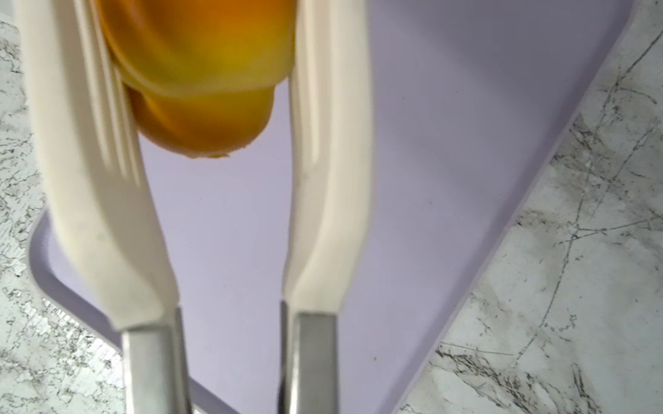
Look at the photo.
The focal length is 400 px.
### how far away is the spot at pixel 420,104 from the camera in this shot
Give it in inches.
approx. 12 inches

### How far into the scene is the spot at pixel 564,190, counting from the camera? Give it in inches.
approx. 12 inches

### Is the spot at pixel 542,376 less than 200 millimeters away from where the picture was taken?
no

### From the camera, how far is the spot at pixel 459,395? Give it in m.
approx. 0.30 meters

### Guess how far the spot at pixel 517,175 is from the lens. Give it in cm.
approx. 30 centimeters

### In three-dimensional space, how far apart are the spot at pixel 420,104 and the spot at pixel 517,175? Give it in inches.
approx. 3 inches

